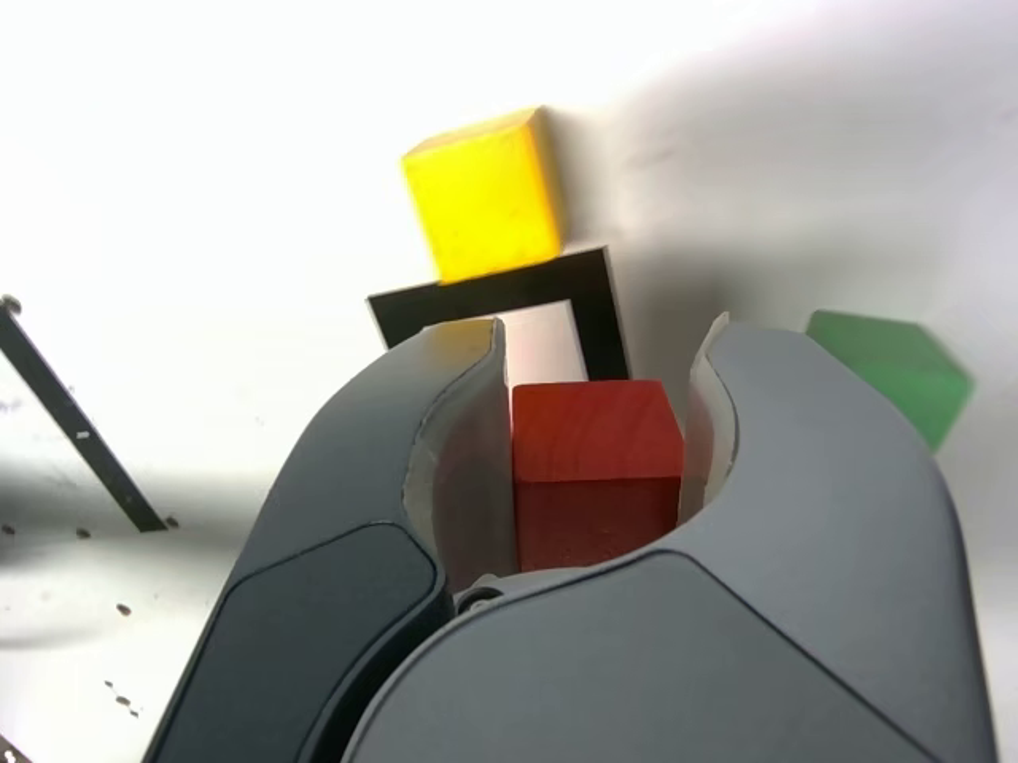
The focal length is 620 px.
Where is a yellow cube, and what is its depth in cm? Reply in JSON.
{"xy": [482, 182], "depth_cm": 18.0}
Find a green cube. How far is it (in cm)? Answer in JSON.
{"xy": [893, 353], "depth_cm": 20.3}
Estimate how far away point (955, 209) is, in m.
0.203
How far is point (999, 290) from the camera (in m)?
0.214
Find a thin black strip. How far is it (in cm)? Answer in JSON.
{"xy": [135, 509], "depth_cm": 34.2}
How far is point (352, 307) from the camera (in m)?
0.255
